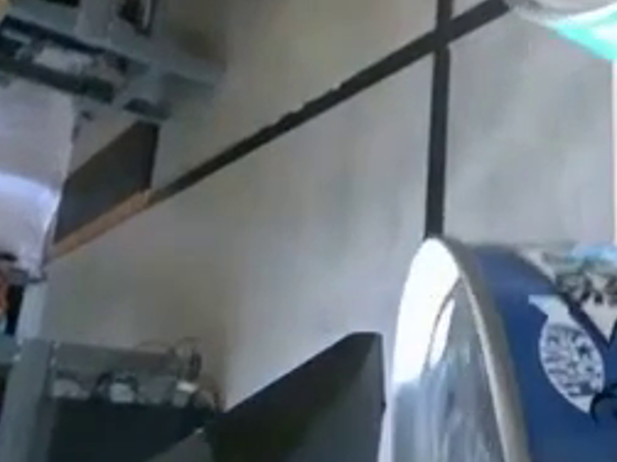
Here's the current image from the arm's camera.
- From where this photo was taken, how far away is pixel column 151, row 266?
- ~11.8 ft
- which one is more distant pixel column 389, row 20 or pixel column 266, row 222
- pixel column 266, row 222
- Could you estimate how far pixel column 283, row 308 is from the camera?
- ~8.2 ft
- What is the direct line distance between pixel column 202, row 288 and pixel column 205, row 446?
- ~10.0 ft
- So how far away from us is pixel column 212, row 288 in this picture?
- ~9.9 ft
